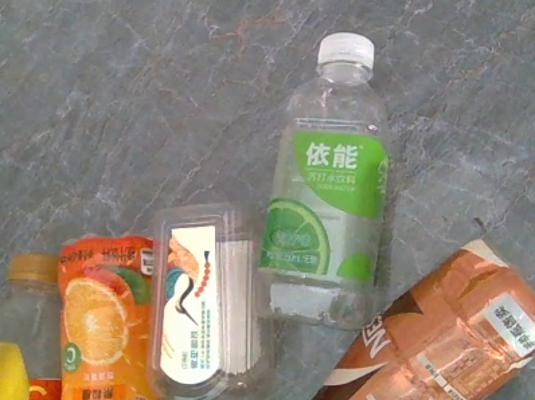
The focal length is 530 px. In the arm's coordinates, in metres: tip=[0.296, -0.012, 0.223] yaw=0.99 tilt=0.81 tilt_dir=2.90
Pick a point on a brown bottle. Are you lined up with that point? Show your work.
Brown bottle: pixel (428, 364)
Where the gripper would land if it went straight down: (400, 345)
Error right in the picture ≈ 0.011 m
Error up in the picture ≈ -0.008 m
Picture right, in the arm's axes = (cos(yaw), sin(yaw)) = (cos(0.99), sin(0.99)) = (0.549, 0.836)
Picture up, in the arm's axes = (-sin(yaw), cos(yaw)) = (-0.836, 0.549)
Move = error right × picture right + error up × picture up = 0.011 × (0.549, 0.836) + (-0.008) × (-0.836, 0.549) = (0.013, 0.005) m
Target = tip + move = (0.296, -0.012) + (0.013, 0.005) = (0.309, -0.007) m
Length of the move = √(0.013² + 0.005²) = 0.014 m
Lined up (within 0.02 m)? 0.014 < 0.02, so yes
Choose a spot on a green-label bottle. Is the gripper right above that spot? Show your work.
Green-label bottle: pixel (327, 189)
Where the gripper would land if it went straight down: (400, 345)
Error right in the picture ≈ -0.031 m
Error up in the picture ≈ 0.073 m
Picture right, in the arm's axes = (cos(yaw), sin(yaw)) = (cos(0.99), sin(0.99)) = (0.549, 0.836)
Picture up, in the arm's axes = (-sin(yaw), cos(yaw)) = (-0.836, 0.549)
Move = error right × picture right + error up × picture up = -0.031 × (0.549, 0.836) + 0.073 × (-0.836, 0.549) = (-0.078, 0.014) m
Target = tip + move = (0.296, -0.012) + (-0.078, 0.014) = (0.218, 0.002) m
Length of the move = √((-0.078)² + 0.014²) = 0.079 m
Lined up (within 0.02 m)? 0.079 ≥ 0.02, so no
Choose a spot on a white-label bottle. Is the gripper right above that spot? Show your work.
White-label bottle: pixel (202, 317)
Where the gripper would land if it went straight down: (400, 345)
Error right in the picture ≈ -0.096 m
Error up in the picture ≈ 0.013 m
Picture right, in the arm's axes = (cos(yaw), sin(yaw)) = (cos(0.99), sin(0.99)) = (0.549, 0.836)
Picture up, in the arm's axes = (-sin(yaw), cos(yaw)) = (-0.836, 0.549)
Move = error right × picture right + error up × picture up = -0.096 × (0.549, 0.836) + 0.013 × (-0.836, 0.549) = (-0.064, -0.073) m
Target = tip + move = (0.296, -0.012) + (-0.064, -0.073) = (0.232, -0.085) m
Length of the move = √((-0.064)² + (-0.073)²) = 0.097 m
Lined up (within 0.02 m)? 0.097 ≥ 0.02, so no
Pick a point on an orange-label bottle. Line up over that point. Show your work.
Orange-label bottle: pixel (105, 391)
Where the gripper would land if it went straight down: (400, 345)
Error right in the picture ≈ -0.149 m
Error up in the picture ≈ -0.024 m
Picture right, in the arm's axes = (cos(yaw), sin(yaw)) = (cos(0.99), sin(0.99)) = (0.549, 0.836)
Picture up, in the arm's axes = (-sin(yaw), cos(yaw)) = (-0.836, 0.549)
Move = error right × picture right + error up × picture up = -0.149 × (0.549, 0.836) + (-0.024) × (-0.836, 0.549) = (-0.062, -0.138) m
Target = tip + move = (0.296, -0.012) + (-0.062, -0.138) = (0.234, -0.150) m
Length of the move = √((-0.062)² + (-0.138)²) = 0.151 m
Lined up before moving (within 0.02 m)? 0.151 ≥ 0.02, so no
